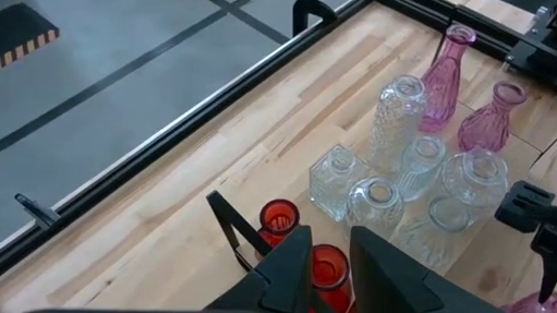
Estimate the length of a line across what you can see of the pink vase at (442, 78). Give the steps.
True size ≈ 4.4 cm
Opposite edges: (425, 73), (459, 83)
Size in the image = √((459 − 425)² + (83 − 73)²) = 35 px
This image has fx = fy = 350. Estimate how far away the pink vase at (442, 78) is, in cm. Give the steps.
Distance from the camera = focal length × true size / size in the image = 350 × 4.4 / 35 = 44.0 cm
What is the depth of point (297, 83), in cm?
63.7
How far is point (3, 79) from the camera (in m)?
1.890
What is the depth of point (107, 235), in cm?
48.3
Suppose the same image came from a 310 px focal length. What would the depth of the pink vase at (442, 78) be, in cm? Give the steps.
Distance from the camera = focal length × true size / size in the image = 310 × 4.4 / 35 = 39.0 cm
